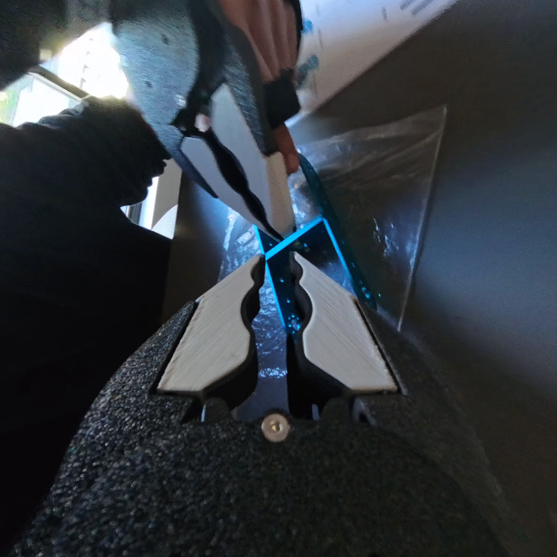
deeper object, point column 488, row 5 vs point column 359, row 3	point column 359, row 3
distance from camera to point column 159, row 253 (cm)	36.7
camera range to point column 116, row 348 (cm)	29.1
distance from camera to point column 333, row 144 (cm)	18.0
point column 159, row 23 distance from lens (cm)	11.5
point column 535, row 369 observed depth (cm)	9.8
